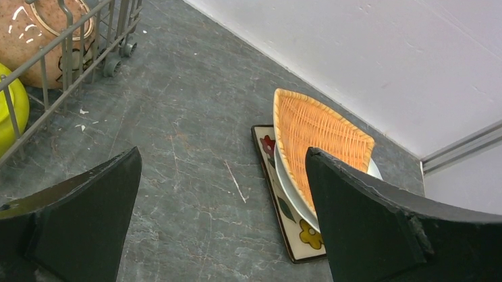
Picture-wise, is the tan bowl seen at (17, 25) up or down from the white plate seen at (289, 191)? up
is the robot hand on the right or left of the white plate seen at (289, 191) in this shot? left
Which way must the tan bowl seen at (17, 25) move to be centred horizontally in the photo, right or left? right
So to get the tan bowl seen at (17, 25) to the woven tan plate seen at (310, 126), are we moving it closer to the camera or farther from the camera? farther
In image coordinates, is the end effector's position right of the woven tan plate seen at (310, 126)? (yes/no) no
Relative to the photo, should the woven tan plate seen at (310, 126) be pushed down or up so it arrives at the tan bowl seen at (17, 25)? up
